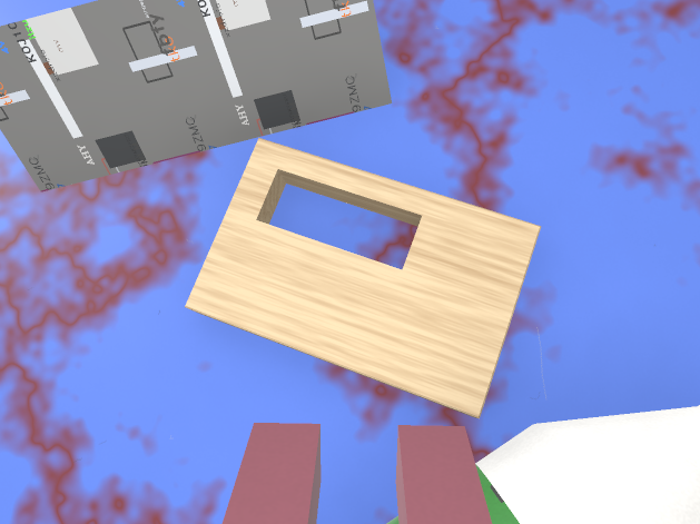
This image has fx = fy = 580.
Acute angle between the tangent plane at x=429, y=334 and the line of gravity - 90°
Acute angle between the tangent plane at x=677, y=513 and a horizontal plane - 29°
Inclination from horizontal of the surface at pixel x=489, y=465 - 79°
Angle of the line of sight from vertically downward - 15°
